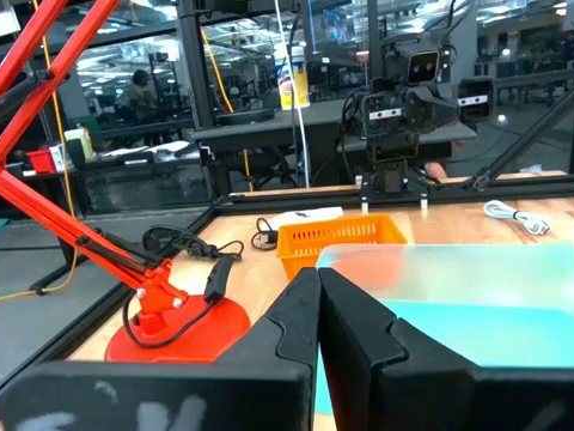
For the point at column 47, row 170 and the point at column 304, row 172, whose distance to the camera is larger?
the point at column 47, row 170
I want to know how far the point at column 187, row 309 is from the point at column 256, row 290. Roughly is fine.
4 inches
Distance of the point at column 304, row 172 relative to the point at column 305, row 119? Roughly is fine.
6 inches
